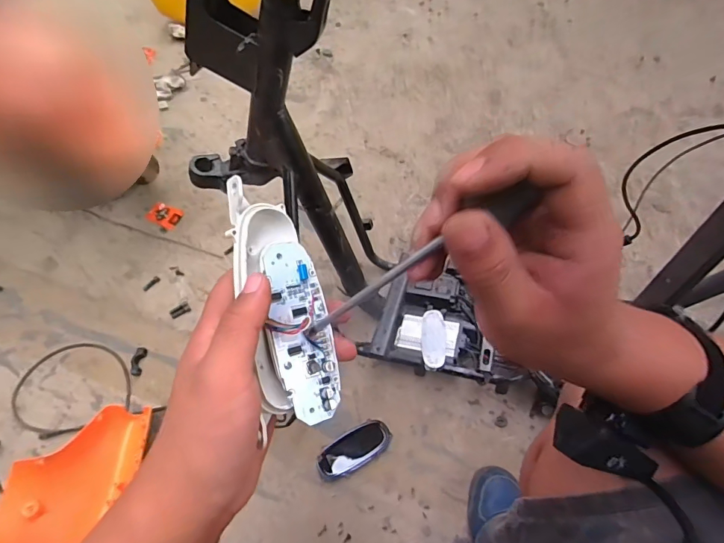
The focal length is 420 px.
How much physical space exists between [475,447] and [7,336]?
35.07 inches

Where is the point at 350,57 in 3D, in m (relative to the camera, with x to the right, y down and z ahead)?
(-0.034, -0.637, 1.258)

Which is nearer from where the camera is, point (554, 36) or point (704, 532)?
point (704, 532)

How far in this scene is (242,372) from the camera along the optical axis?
0.212 m

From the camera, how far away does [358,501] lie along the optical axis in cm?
68.3

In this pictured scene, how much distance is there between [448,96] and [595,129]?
1.345ft

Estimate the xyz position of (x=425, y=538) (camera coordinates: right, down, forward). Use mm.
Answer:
(99, 421, 665)

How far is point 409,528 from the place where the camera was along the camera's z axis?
2.197ft

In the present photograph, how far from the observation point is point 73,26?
0.682 metres

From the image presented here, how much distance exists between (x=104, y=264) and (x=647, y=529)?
962mm

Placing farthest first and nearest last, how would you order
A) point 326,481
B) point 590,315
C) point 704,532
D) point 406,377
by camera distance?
point 406,377 → point 326,481 → point 704,532 → point 590,315

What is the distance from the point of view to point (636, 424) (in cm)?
26.0

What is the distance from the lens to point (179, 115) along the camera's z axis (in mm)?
1092

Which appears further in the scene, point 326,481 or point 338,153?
point 338,153

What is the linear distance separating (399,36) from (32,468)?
1.375 metres

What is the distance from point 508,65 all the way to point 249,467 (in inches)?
53.86

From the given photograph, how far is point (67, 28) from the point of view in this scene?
2.231 feet

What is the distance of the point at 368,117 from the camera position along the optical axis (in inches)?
44.47

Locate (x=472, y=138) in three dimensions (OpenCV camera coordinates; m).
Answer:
(0.290, -0.351, 1.114)

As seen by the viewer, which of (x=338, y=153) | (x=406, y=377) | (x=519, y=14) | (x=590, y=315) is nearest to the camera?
(x=590, y=315)

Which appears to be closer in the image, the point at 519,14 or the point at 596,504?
the point at 596,504

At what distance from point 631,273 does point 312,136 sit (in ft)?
2.669

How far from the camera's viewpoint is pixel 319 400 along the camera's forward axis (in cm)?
26.2
